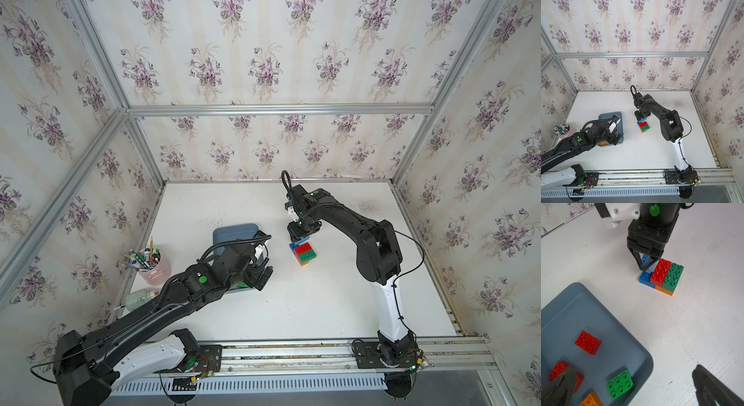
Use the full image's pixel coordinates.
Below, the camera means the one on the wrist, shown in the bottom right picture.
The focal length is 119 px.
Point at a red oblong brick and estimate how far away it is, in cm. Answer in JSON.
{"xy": [661, 272], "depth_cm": 29.1}
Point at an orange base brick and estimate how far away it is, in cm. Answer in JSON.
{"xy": [664, 290], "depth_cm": 30.5}
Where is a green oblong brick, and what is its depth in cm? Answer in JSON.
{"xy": [672, 276], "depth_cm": 28.7}
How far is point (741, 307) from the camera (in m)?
0.287
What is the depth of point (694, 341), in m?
0.269
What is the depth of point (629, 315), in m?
0.303
